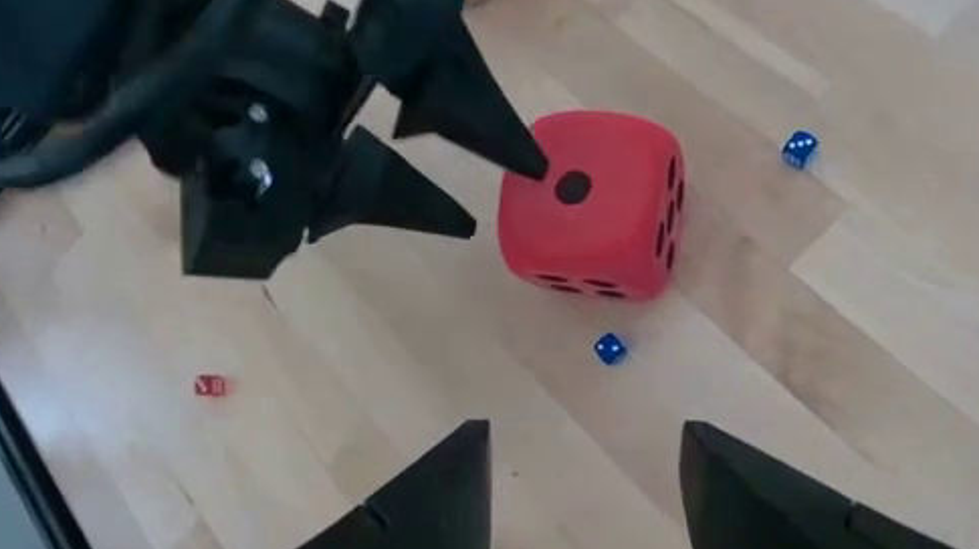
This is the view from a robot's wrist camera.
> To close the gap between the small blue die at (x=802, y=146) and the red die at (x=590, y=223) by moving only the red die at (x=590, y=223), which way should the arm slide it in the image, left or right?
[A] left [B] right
[B] right
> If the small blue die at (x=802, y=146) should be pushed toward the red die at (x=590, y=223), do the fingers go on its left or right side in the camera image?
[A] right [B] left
[A] right
